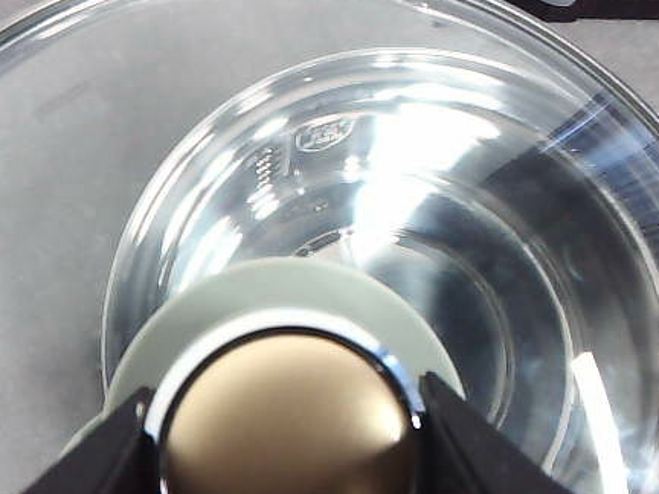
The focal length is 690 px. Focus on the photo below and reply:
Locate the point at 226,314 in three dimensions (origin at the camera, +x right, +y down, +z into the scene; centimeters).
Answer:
(-1.8, 1.2, 11.9)

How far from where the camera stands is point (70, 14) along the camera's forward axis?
16.8cm

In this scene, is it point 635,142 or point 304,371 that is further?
point 635,142

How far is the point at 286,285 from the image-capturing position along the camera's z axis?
0.400 ft

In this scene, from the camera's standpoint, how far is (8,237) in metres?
0.406

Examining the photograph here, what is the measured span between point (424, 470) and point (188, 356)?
1.61 inches

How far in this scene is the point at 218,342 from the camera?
0.348ft

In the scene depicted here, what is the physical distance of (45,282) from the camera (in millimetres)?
400

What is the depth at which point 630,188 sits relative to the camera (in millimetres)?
183

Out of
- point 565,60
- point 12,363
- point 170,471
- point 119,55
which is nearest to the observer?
point 170,471

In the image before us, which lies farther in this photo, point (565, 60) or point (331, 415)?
point (565, 60)

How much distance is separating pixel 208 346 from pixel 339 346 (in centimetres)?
2.0

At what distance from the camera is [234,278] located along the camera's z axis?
0.124 metres

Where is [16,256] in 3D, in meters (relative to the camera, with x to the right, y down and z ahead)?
(-0.185, 0.006, 0.403)

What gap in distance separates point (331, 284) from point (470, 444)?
0.038 meters

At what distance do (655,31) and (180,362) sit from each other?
475 millimetres

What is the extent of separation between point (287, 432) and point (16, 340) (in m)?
0.336

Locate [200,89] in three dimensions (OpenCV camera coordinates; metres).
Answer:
(-0.083, -0.102, 0.443)

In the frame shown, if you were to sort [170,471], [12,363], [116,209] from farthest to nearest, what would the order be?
[116,209], [12,363], [170,471]

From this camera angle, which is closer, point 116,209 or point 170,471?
point 170,471

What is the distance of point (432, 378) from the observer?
0.409ft

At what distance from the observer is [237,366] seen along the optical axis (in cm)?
10.5

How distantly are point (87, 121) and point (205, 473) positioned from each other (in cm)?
38.4
